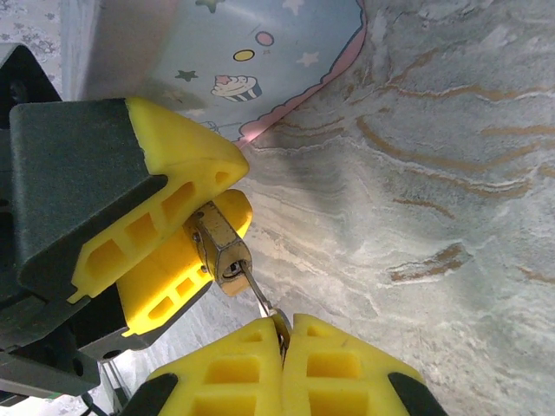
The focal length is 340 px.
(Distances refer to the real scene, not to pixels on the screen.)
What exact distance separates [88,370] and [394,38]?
5.74 inches

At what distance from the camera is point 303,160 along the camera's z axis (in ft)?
0.43

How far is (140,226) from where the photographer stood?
0.09 m

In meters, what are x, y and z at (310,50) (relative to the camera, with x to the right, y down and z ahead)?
(0.009, -0.047, 0.101)

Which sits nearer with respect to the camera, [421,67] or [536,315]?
[536,315]

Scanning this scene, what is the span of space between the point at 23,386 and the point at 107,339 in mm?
23

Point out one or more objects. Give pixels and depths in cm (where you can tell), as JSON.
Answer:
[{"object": "tin", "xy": [251, 61], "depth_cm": 9.9}, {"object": "padlock", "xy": [221, 247], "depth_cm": 9.7}, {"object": "key", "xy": [260, 299]}]

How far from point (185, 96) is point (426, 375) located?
109 mm

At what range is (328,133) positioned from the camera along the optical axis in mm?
120

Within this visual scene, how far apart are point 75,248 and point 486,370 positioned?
0.323 ft

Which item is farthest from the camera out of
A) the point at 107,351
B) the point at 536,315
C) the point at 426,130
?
the point at 107,351

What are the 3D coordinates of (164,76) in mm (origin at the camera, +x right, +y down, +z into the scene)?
(-33, -38, 98)

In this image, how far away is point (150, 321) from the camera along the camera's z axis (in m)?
0.12

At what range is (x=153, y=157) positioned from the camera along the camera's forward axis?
8.8 centimetres

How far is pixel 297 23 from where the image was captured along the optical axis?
9.1 cm

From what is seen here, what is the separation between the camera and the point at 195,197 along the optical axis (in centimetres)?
10.0

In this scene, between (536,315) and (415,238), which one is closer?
(536,315)

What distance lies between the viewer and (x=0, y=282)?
77 mm
